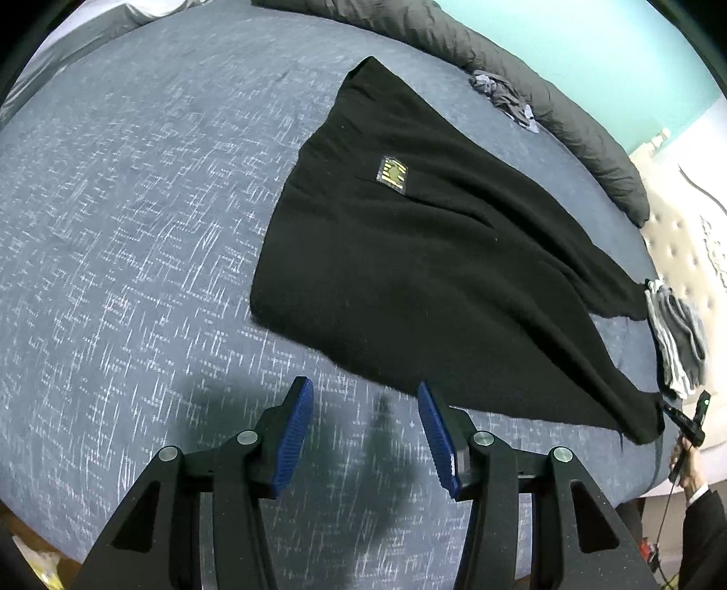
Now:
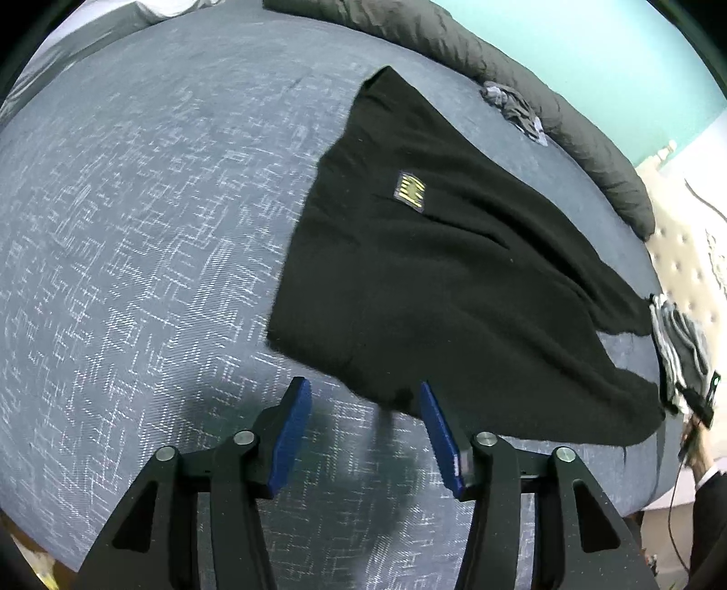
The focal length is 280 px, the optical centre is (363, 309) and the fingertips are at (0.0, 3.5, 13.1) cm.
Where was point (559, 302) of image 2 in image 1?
[548, 282]
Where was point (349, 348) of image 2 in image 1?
[331, 322]
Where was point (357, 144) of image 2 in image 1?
[339, 130]
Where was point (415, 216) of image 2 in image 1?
[398, 197]
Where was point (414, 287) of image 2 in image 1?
[395, 264]
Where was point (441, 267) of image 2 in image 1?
[425, 246]
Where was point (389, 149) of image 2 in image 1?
[372, 135]
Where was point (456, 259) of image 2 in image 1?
[439, 238]
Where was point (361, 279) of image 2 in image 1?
[342, 257]
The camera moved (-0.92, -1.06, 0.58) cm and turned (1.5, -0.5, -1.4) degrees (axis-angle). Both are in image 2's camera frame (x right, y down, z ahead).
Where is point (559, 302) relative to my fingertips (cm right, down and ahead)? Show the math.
Same point in image 1: (548, 282)
Lens distortion: too large to triangulate
Estimated depth ≈ 23.9 cm
Right of the camera ≈ 20.3 cm
Down from the camera ≈ -0.8 cm
From the fingertips = (right, down, depth) − fingertips = (20.3, -0.8, 23.9) − (0.0, 3.5, 13.1) = (20.3, -4.3, 10.8) cm
Between the fingers? no
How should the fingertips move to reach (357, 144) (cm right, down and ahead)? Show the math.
Same point in image 1: (339, 130)
Lens distortion: noticeable, but triangulation still works here
With the camera's turn undone = (339, 130) rotated by (-1.5, 0.5, 1.4) degrees = (346, 140)
Parallax in x = 346 − 357 = -11 px
Pixels from centre = 346 − 363 = -17 px
Depth = (focal length × move right − pixels from centre × move ahead) ÷ parallax = (280 × (-0.92) − (-17) × 0.58) ÷ (-11) = (-257.6 − (-9.86)) ÷ (-11) = -247.74 ÷ (-11) = 22.5 cm
Right of the camera ≈ -0.6 cm
Down from the camera ≈ -15.2 cm
From the fingertips = (right, down, depth) − fingertips = (-0.6, -15.2, 22.5) − (0.0, 3.5, 13.1) = (-0.6, -18.7, 9.4) cm
Between the fingers? no
